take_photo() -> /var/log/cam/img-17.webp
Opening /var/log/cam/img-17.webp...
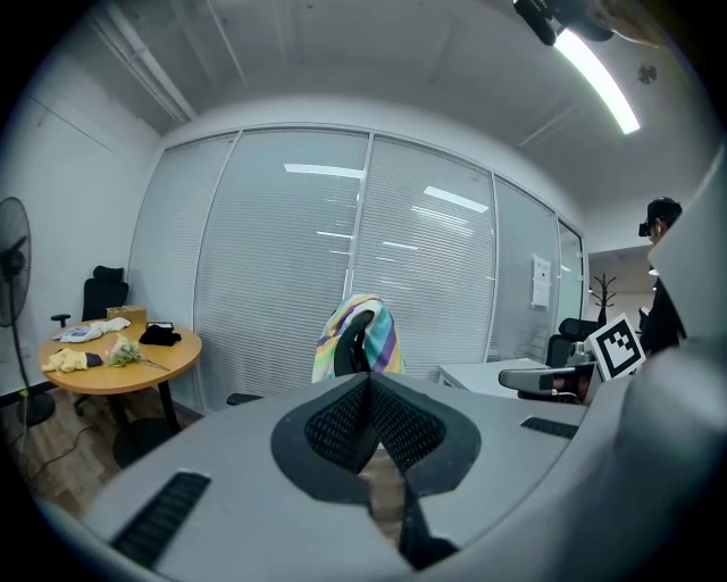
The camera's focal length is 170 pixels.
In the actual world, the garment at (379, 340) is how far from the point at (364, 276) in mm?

722 millimeters.

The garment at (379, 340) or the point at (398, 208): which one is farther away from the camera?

The point at (398, 208).

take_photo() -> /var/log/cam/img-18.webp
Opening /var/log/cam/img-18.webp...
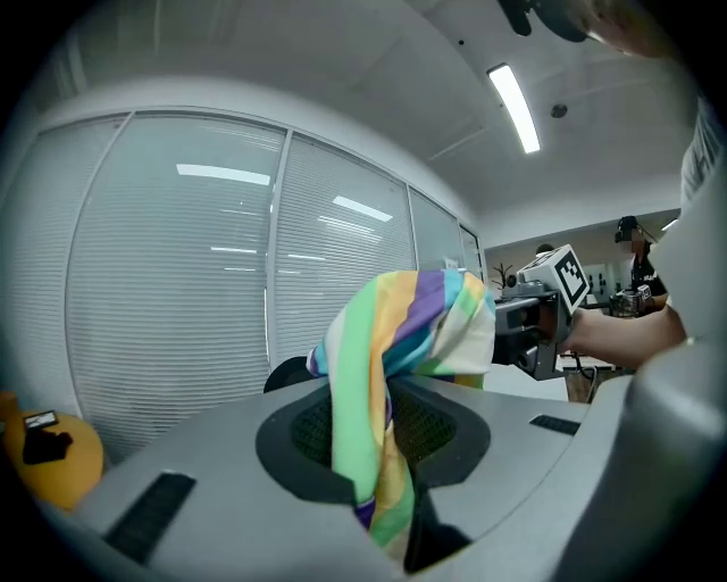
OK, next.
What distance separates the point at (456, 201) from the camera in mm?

2252 millimeters.

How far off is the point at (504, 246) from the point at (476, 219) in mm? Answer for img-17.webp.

340 millimeters.

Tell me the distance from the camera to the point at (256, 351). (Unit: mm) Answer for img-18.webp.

661 millimeters.

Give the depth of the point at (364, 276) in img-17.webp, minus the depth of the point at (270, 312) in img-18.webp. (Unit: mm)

320 millimeters.

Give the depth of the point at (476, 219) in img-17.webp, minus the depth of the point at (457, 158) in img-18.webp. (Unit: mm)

-905 millimeters.

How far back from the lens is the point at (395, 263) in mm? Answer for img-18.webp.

1245 millimeters.

